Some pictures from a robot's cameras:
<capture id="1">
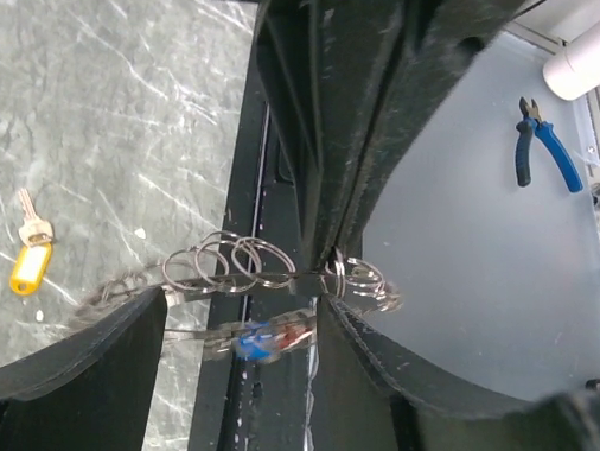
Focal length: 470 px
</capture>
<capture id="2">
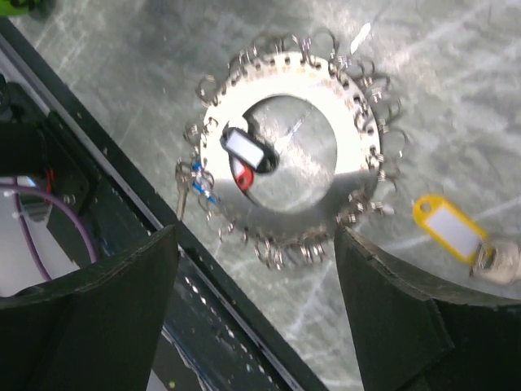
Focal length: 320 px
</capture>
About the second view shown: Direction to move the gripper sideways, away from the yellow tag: left.
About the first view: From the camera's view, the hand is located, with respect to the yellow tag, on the right.
